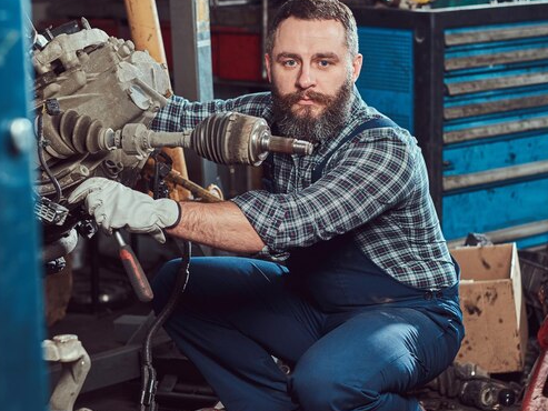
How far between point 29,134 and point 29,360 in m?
0.24

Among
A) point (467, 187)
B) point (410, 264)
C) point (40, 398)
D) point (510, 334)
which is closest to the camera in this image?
point (40, 398)

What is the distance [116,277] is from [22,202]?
3.48 metres

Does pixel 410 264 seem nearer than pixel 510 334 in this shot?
Yes

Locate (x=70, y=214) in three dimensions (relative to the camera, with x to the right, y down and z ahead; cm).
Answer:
(-43, 2, 228)

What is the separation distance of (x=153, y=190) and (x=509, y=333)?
1.40 meters

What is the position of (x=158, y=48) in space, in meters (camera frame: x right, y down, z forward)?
(-0.32, -0.44, 2.98)

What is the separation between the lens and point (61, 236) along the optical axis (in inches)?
91.1

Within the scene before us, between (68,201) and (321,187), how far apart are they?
53cm

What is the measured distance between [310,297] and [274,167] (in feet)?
1.12

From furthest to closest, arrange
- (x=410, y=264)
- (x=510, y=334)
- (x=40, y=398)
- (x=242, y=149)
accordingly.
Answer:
(x=510, y=334) → (x=410, y=264) → (x=242, y=149) → (x=40, y=398)

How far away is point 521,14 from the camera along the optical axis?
409 centimetres

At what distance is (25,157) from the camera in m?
1.14

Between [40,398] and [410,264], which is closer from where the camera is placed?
[40,398]

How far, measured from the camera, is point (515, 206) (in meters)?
4.27

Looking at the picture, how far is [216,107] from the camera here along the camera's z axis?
2.72 metres

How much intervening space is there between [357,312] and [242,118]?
2.48ft

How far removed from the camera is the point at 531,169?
425cm

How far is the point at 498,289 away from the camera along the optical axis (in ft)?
10.8

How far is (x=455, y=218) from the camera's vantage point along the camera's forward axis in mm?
4072

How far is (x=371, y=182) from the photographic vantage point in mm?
2319

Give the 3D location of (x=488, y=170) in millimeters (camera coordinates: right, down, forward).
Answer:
(827, -135, 4133)

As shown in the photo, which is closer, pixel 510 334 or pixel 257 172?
pixel 510 334
